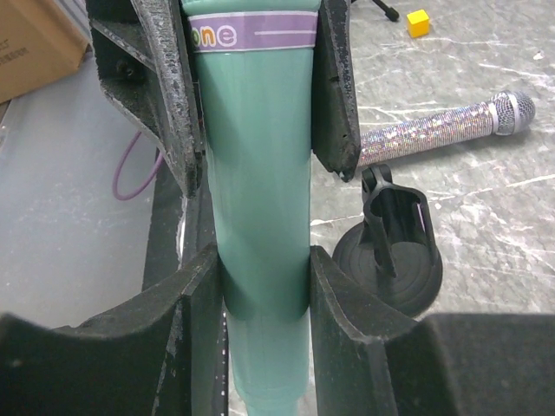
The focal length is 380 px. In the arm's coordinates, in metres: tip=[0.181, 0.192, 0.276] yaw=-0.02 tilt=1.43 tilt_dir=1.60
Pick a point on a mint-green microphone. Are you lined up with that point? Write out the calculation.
Mint-green microphone: pixel (251, 34)
Where the gripper would land if lowered vertically: (266, 253)
Gap right in the picture ≈ 0.020 m (as if seen from straight overhead; perspective puts the point's pixel left of the landing spot)
Gap up in the picture ≈ 0.026 m
Picture right, in the arm's axes = (cos(yaw), sin(yaw)) = (cos(-0.02), sin(-0.02)) = (1.000, -0.020)
Picture up, in the arm's axes = (-sin(yaw), cos(yaw)) = (0.020, 1.000)
Move = gap right × picture right + gap up × picture up = 0.020 × (1.000, -0.020) + 0.026 × (0.020, 1.000) = (0.021, 0.026) m
Goal = tip + move = (0.181, 0.192) + (0.021, 0.026) = (0.202, 0.218) m
Length of the move = √(0.021² + 0.026²) = 0.033 m
Lined up (within 0.02 m)? 0.033 ≥ 0.02, so no
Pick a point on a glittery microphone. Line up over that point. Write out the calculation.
Glittery microphone: pixel (502, 116)
Where the gripper would land if lowered vertically: (266, 253)
Gap right in the picture ≈ 0.191 m
Gap up in the picture ≈ 0.241 m
Picture right, in the arm's axes = (cos(yaw), sin(yaw)) = (cos(-0.02), sin(-0.02)) = (1.000, -0.020)
Picture up, in the arm's axes = (-sin(yaw), cos(yaw)) = (0.020, 1.000)
Move = gap right × picture right + gap up × picture up = 0.191 × (1.000, -0.020) + 0.241 × (0.020, 1.000) = (0.196, 0.237) m
Goal = tip + move = (0.181, 0.192) + (0.196, 0.237) = (0.377, 0.429) m
Length of the move = √(0.196² + 0.237²) = 0.308 m
Lined up to begin with (within 0.02 m)? 0.308 ≥ 0.02, so no
